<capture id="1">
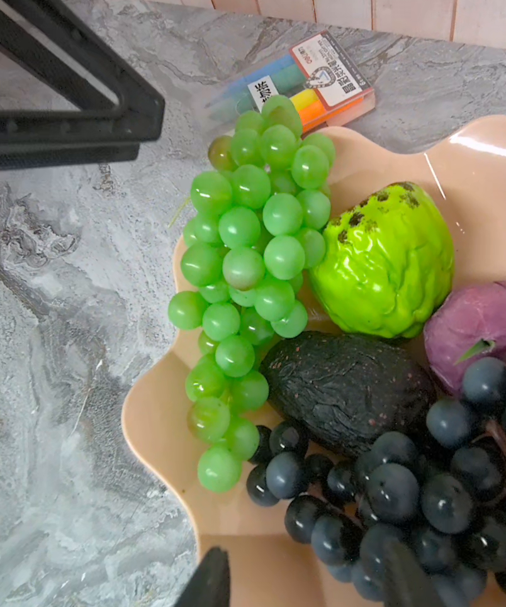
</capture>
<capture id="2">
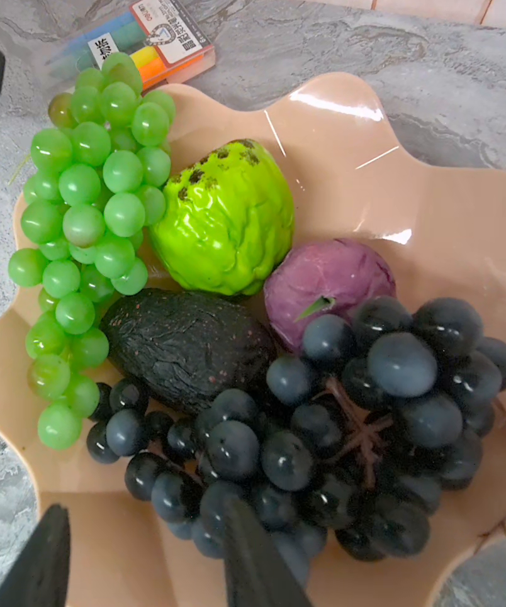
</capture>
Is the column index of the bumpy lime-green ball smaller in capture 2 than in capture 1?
Yes.
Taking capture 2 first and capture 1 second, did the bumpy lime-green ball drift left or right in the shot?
Right.
